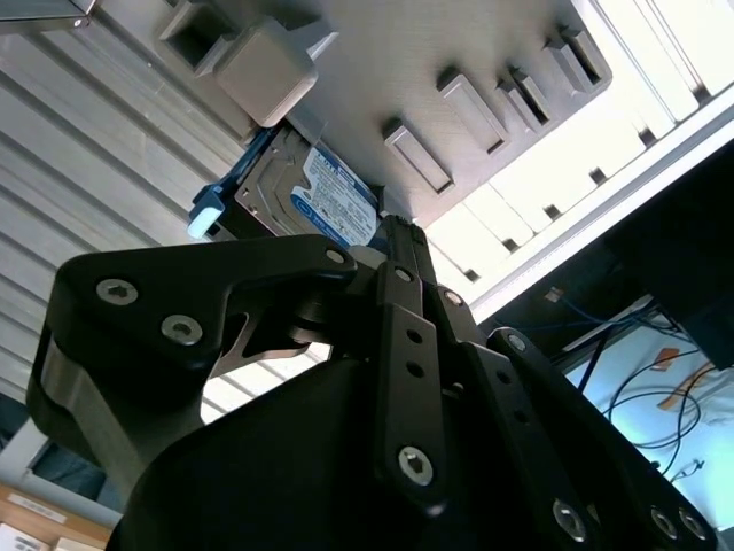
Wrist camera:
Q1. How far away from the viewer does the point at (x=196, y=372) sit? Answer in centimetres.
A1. 7.2cm

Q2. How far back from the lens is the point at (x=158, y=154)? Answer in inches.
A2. 12.8in

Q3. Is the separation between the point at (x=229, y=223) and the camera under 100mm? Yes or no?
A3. no

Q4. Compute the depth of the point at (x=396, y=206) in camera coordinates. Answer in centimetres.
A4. 32.7cm

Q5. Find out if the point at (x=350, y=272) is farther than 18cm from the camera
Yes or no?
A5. no

